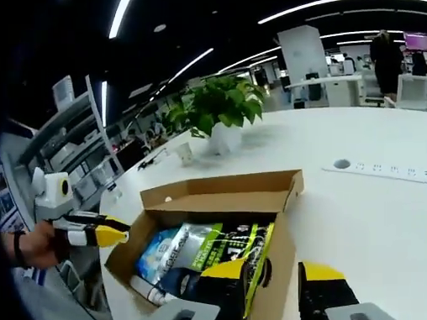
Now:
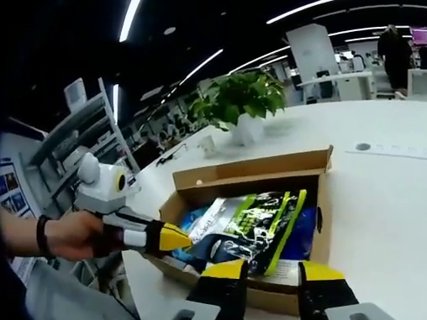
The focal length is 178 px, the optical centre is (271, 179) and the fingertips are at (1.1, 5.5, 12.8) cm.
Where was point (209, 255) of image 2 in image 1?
[179, 291]
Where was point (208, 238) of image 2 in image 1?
[175, 271]
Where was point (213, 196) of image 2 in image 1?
[180, 218]
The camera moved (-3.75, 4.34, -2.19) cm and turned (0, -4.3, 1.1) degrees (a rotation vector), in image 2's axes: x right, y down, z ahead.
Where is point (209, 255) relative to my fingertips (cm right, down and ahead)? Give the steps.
Same point in image 1: (179, 291)
Lens distortion: too large to triangulate
Estimated depth ≈ 18.9 cm
Right of the camera ≈ -7.3 cm
Down from the camera ≈ 9.1 cm
From the fingertips = (right, down, depth) - fingertips = (-7.3, 9.1, 18.9) - (1.1, 5.5, 12.8) = (-8.4, 3.6, 6.1) cm
Between the fingers? no
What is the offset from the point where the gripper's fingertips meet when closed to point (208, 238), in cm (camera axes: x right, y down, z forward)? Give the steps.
Same point in image 1: (175, 271)
Lens distortion: too large to triangulate
Estimated depth ≈ 21.2 cm
Right of the camera ≈ -8.2 cm
Down from the camera ≈ 7.7 cm
From the fingertips = (right, down, depth) - fingertips = (-8.2, 7.7, 21.2) - (1.1, 5.5, 12.8) = (-9.3, 2.2, 8.4) cm
Between the fingers? no
